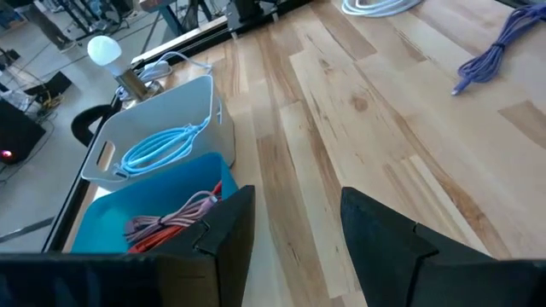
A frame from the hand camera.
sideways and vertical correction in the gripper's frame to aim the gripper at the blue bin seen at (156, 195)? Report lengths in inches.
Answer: left: 6.4 inches, down: 4.4 inches
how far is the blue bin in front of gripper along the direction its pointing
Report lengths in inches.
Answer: 8.5 inches
